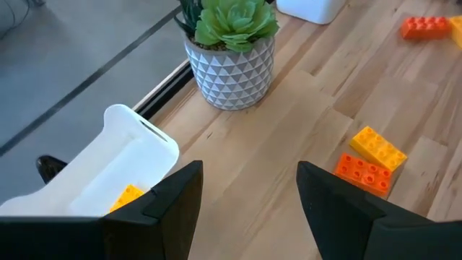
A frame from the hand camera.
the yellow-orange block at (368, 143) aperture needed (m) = 0.036
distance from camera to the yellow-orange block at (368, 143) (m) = 0.318
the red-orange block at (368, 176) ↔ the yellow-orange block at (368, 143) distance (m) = 0.049
